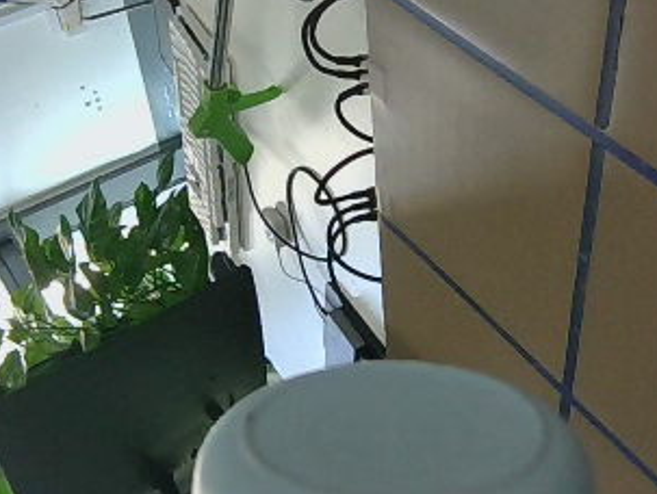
How far is point (x=499, y=107) from me, looking through this camera?
(A) 65.3 cm (B) 123.6 cm
(A) 65.3 cm

how far away is point (x=653, y=72) from the camera in this shot
(A) 86.2 cm (B) 144.4 cm (C) 51.4 cm (D) 30.7 cm
(C) 51.4 cm

Relative to the camera, is point (x=285, y=224) nearer than point (x=523, y=141)?
(A) No (B) Yes
(A) No

Tell me which of point (x=551, y=217) and point (x=339, y=289) sits nearer to the lens.
(A) point (x=339, y=289) (B) point (x=551, y=217)
(B) point (x=551, y=217)

depth from camera for point (x=274, y=66)
(A) 53.0 cm (B) 114.8 cm
(B) 114.8 cm

